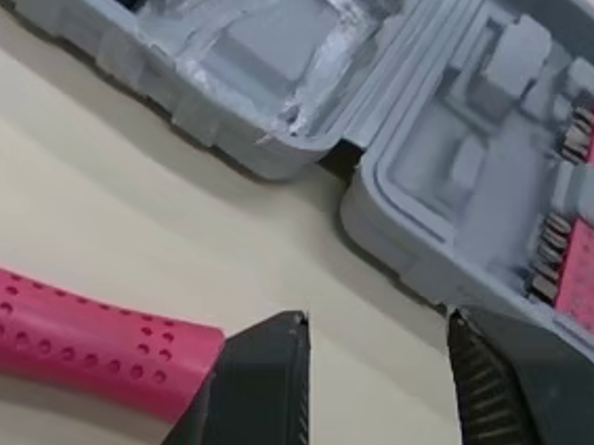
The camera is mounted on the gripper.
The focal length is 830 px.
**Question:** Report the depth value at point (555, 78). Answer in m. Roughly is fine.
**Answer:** I'd say 0.33 metres.

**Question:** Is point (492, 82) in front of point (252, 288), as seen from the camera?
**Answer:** no

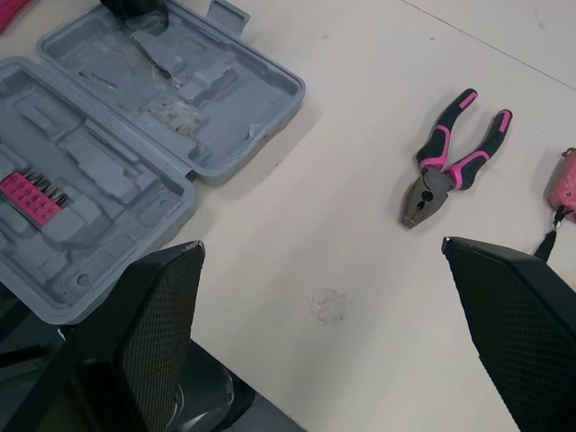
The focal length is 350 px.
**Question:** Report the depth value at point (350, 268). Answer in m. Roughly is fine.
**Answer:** I'd say 0.25 metres.

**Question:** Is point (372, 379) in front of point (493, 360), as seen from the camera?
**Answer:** no

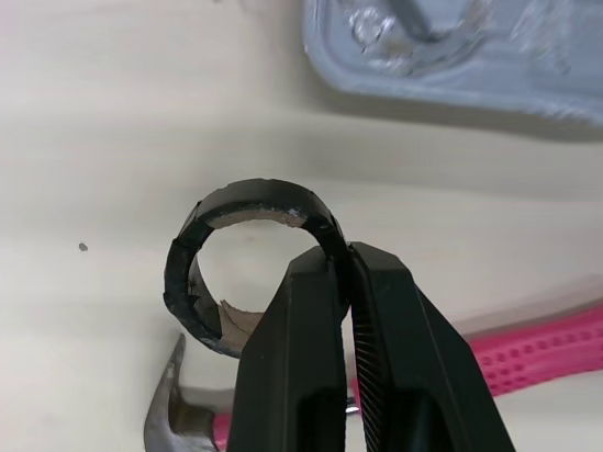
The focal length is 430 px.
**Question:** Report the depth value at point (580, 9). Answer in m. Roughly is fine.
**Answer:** I'd say 0.12 metres.

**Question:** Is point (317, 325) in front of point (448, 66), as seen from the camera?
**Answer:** yes

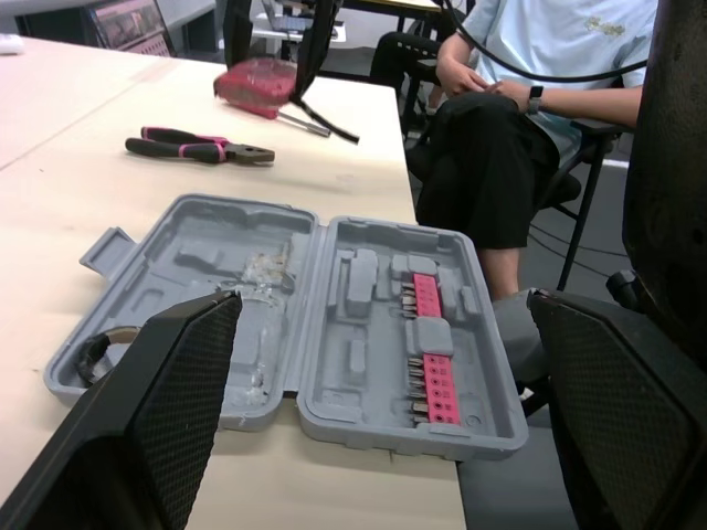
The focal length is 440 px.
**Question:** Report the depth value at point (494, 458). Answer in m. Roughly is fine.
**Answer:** I'd say 0.22 metres.

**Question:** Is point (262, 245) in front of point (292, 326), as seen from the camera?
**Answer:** no

